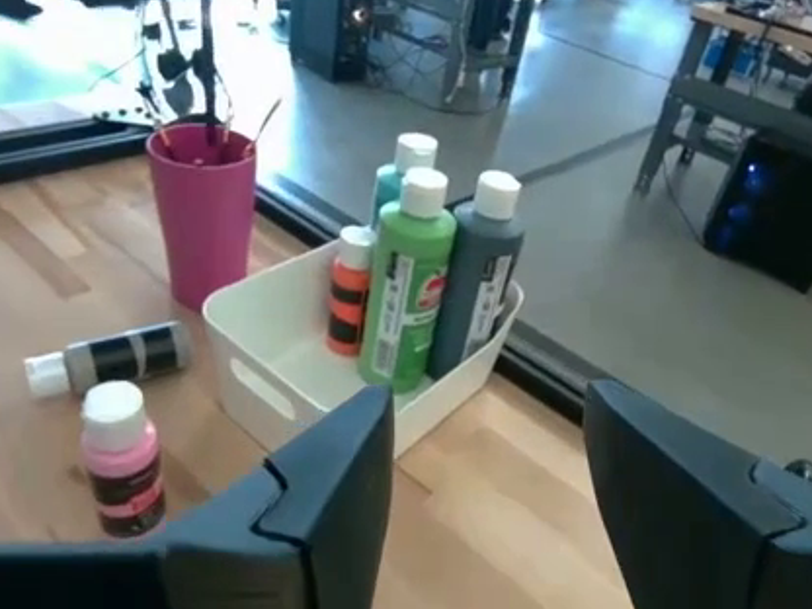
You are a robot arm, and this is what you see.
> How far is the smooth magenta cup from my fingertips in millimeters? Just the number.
386
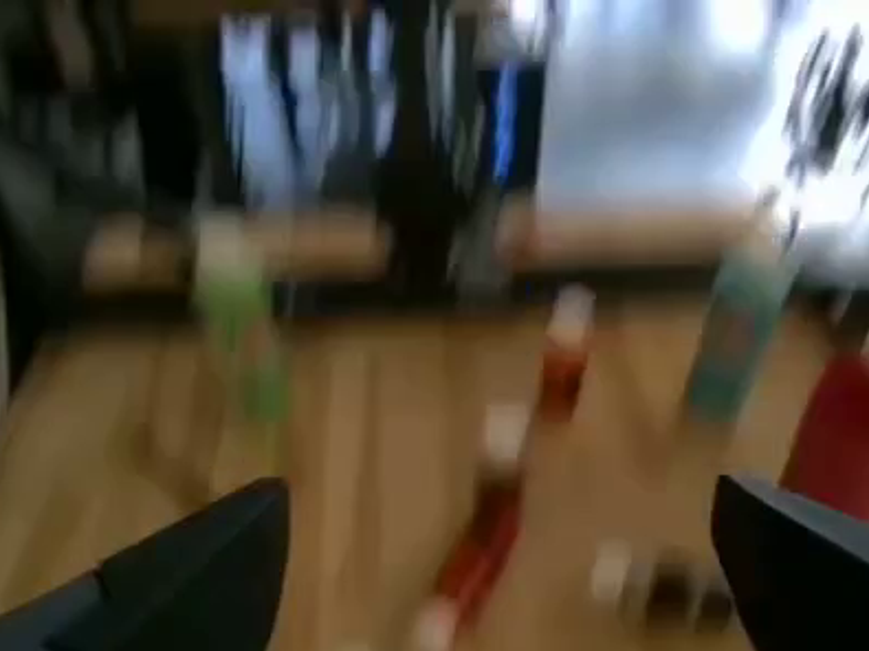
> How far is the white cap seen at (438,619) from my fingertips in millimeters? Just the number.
347
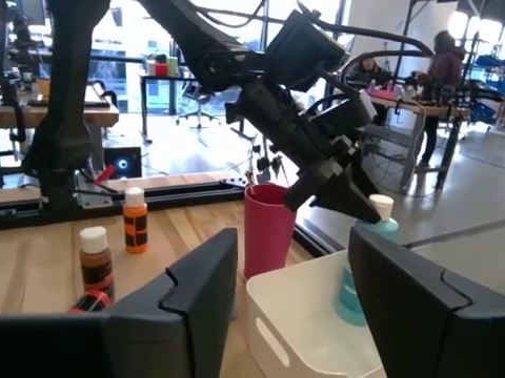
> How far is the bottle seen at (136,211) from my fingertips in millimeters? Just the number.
448
